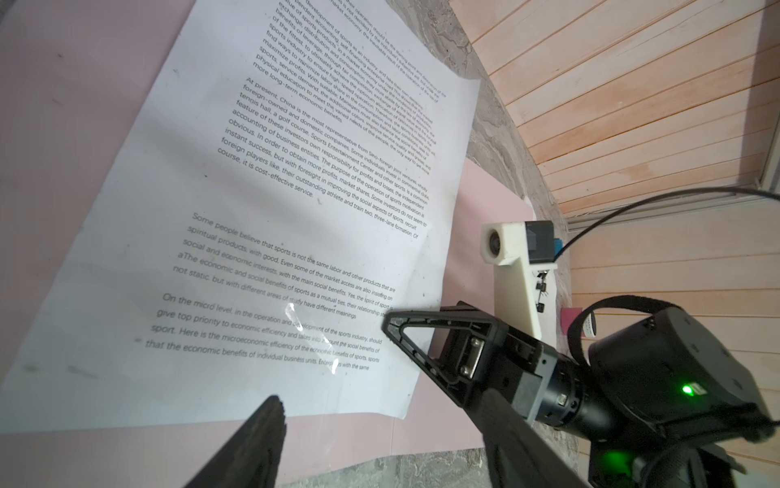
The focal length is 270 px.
The arm's lateral step to align the jaws with the pink cover seen at (x=82, y=51) is 133 mm to the left.
From the current fingertip position, the sheet seen at (x=266, y=224) is reached by moving 70 mm to the left, 25 mm up and 100 mm forward.
The remaining forward travel before the fingers are even with the pink cover seen at (x=82, y=51) is 88 mm.
